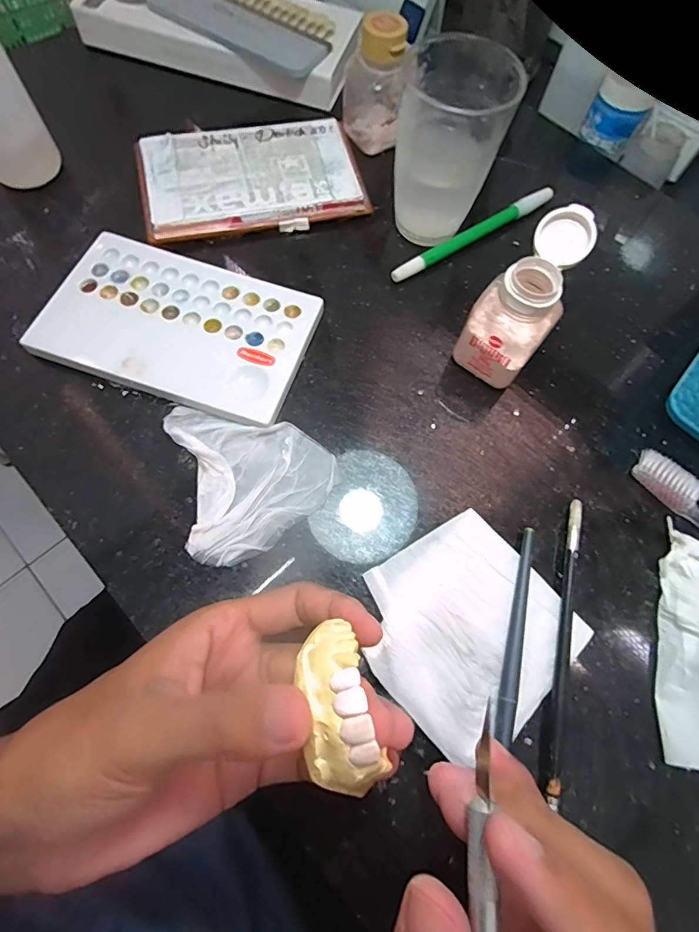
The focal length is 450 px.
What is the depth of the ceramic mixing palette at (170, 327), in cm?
27.6
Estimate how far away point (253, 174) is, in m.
0.311
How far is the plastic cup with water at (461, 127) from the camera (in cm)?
28.5
